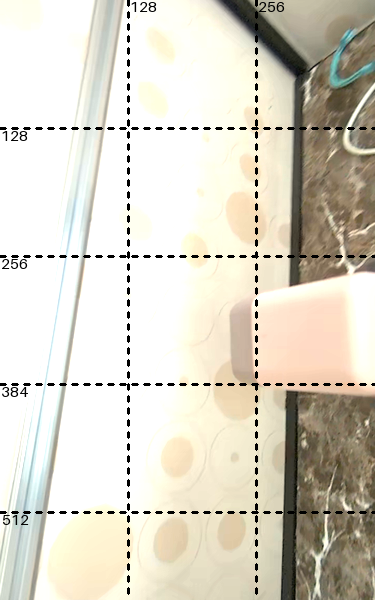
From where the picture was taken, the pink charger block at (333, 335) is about 73 mm away.
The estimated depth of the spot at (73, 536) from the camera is 387 mm.
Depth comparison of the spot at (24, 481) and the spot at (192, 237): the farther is the spot at (192, 237).
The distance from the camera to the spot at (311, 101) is 806 mm.
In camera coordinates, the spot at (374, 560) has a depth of 451 mm.
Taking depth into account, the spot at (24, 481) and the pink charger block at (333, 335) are 373 mm apart.
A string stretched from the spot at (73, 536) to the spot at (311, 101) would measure 899 mm.
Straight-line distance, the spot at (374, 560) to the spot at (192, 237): 546 mm.
